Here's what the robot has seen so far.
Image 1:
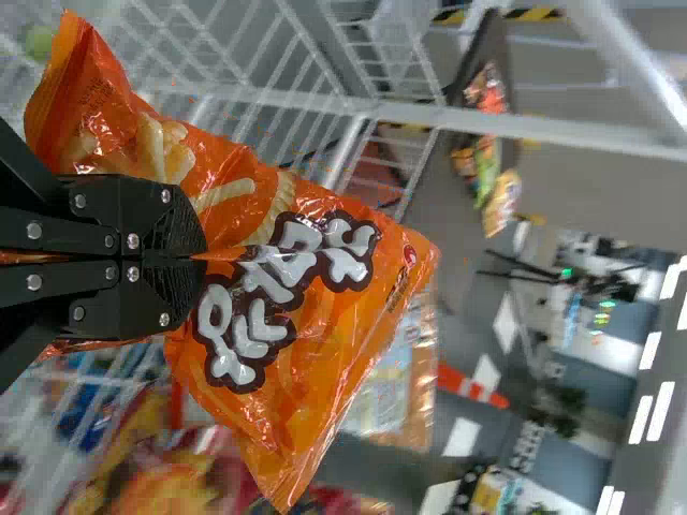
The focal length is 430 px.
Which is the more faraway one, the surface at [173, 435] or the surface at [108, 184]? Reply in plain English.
Of the surface at [173, 435] and the surface at [108, 184], the one farther from the camera is the surface at [173, 435].
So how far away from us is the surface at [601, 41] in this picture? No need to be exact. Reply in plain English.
The distance from the camera to the surface at [601, 41] is 307 mm.
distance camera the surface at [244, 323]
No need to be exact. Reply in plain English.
The distance between the lens and the surface at [244, 323] is 165 mm.
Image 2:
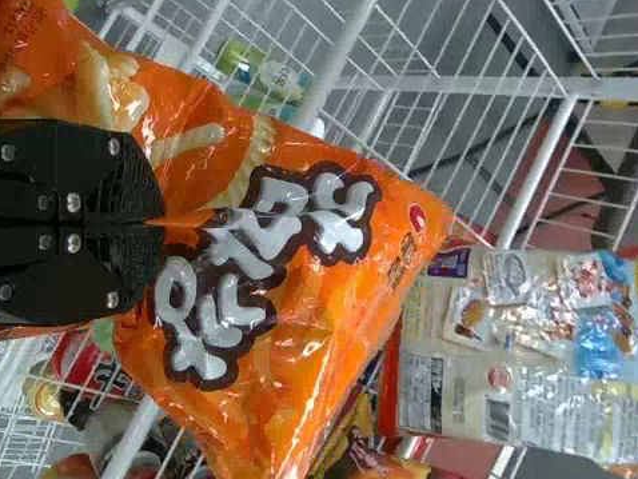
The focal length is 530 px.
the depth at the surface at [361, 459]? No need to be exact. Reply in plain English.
The surface at [361, 459] has a depth from the camera of 379 mm.
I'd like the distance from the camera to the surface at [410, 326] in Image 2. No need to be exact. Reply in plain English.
The estimated depth of the surface at [410, 326] in Image 2 from the camera is 396 mm.
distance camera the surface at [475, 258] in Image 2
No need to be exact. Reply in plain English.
Along the camera's viewing axis, the surface at [475, 258] in Image 2 is 379 mm out.
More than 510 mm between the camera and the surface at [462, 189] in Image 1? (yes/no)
yes
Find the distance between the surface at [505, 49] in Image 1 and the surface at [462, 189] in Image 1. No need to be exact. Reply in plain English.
The distance separating the surface at [505, 49] in Image 1 and the surface at [462, 189] in Image 1 is roughly 416 mm.
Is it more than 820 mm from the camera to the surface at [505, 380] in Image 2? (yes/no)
no
